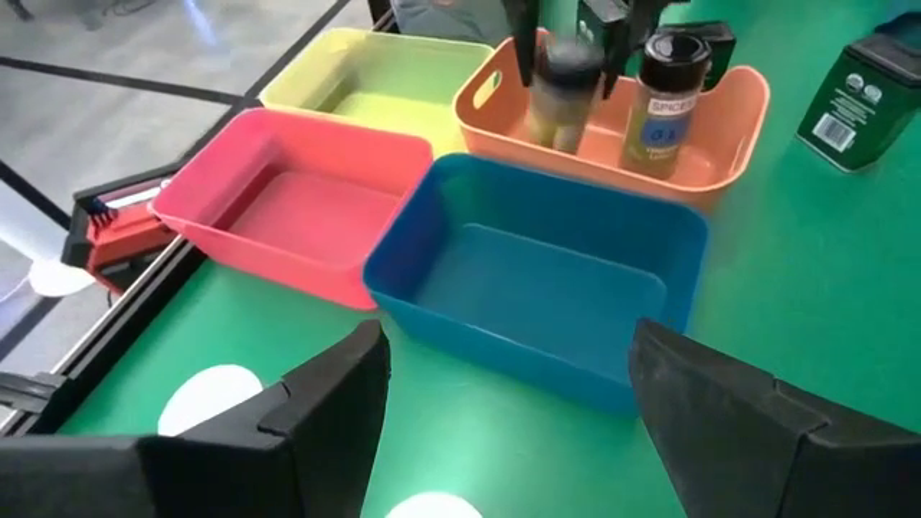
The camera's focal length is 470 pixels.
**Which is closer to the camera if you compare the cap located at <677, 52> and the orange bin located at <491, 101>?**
the cap

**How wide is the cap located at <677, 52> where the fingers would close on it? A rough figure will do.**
42mm

